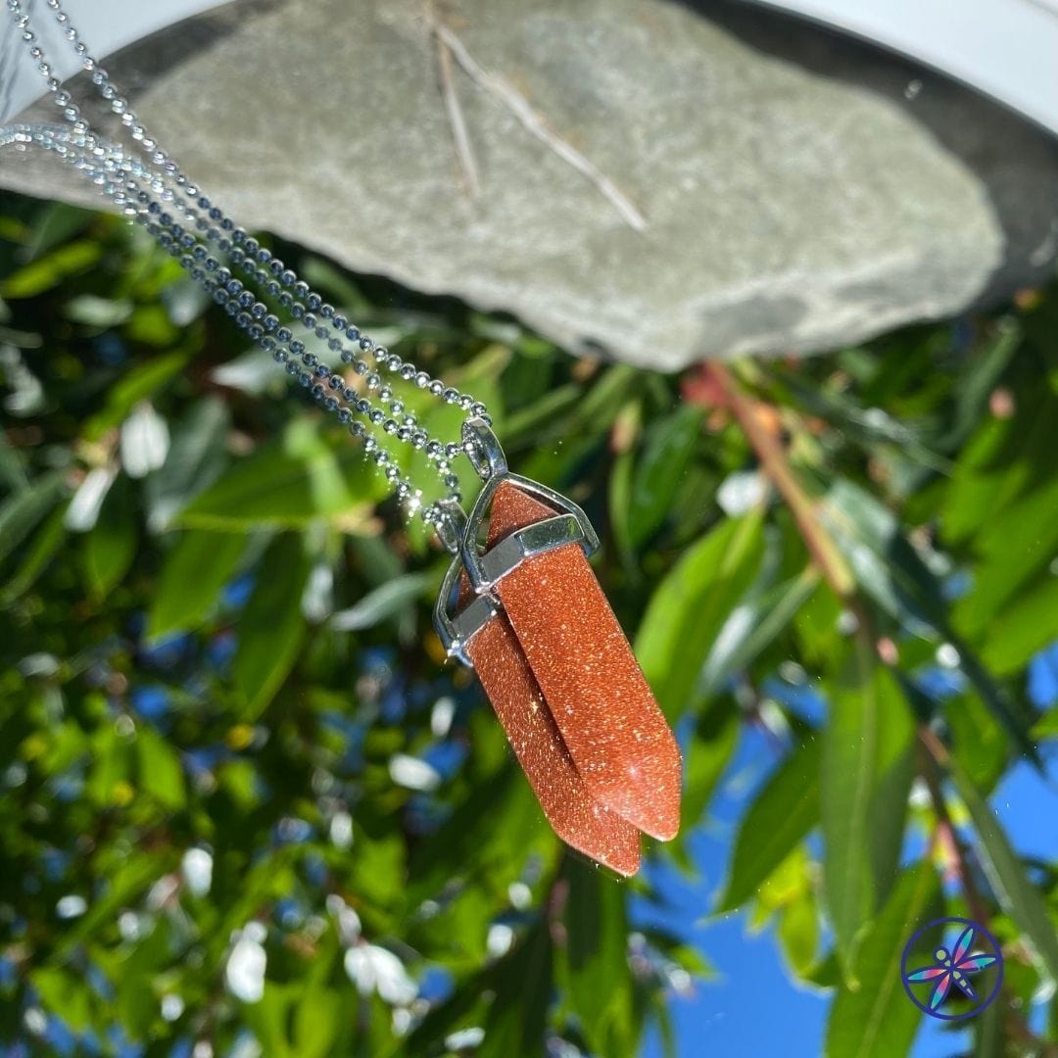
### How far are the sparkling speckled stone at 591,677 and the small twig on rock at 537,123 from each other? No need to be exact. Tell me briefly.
About 7cm.

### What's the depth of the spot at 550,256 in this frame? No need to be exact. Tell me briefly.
Close to 20cm.

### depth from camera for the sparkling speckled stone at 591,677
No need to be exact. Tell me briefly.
Looks like 14cm.

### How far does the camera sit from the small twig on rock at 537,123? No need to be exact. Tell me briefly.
Somewhere near 18cm.

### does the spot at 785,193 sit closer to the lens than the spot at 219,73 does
no

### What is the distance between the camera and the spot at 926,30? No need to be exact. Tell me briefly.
16cm or so.

